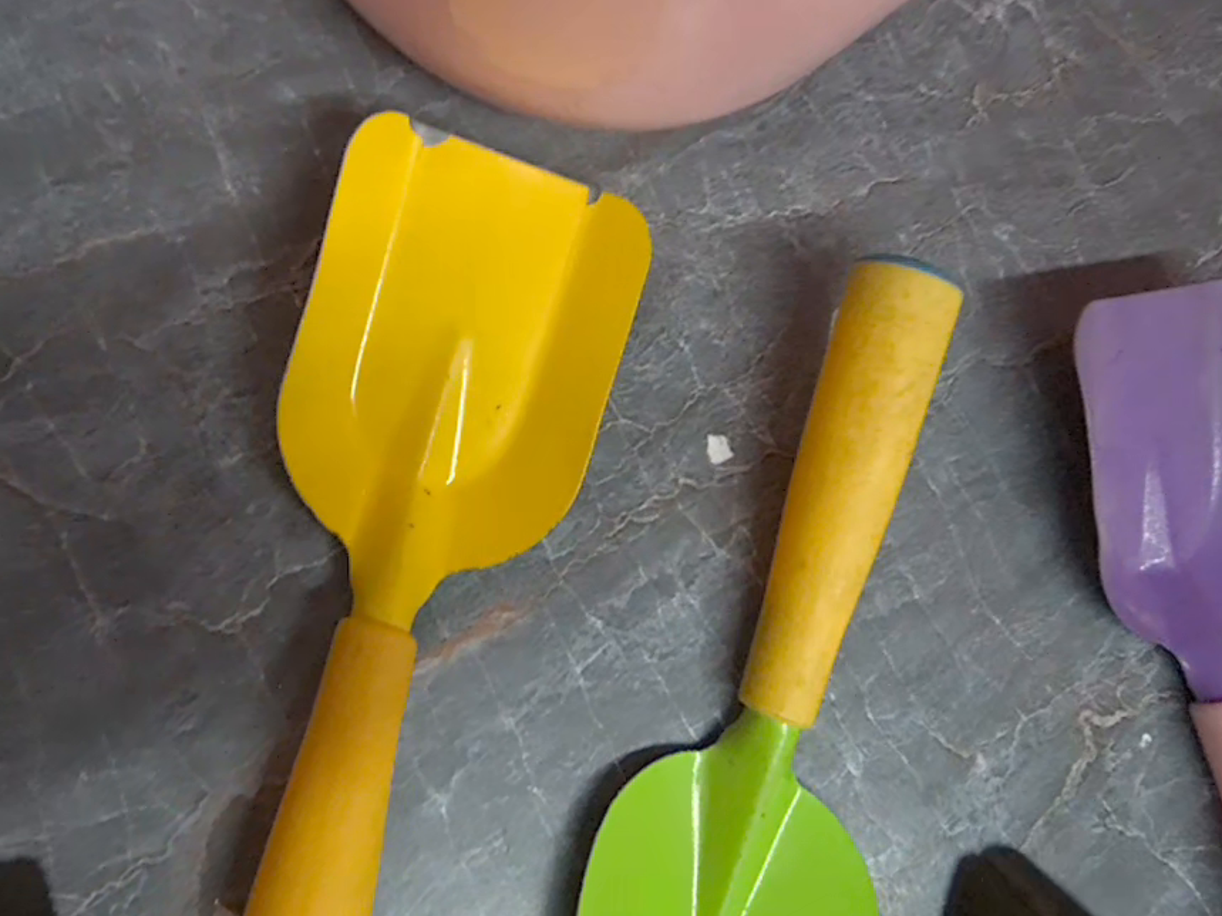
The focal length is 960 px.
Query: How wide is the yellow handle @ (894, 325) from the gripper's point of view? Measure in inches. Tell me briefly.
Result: 1 inch
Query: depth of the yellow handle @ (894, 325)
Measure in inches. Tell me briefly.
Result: Roughly 8 inches from the viewpoint.
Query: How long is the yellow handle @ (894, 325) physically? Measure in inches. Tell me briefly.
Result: Maybe 4 inches.
